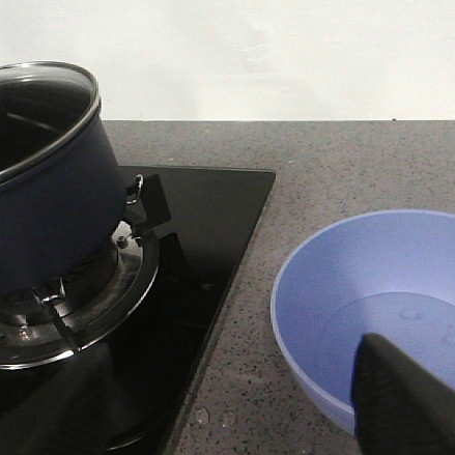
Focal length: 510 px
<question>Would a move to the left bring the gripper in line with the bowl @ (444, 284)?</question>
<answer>No</answer>
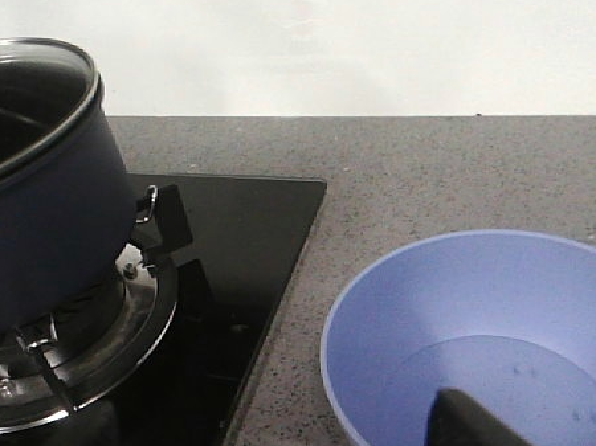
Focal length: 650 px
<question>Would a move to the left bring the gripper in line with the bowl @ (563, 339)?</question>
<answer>No</answer>
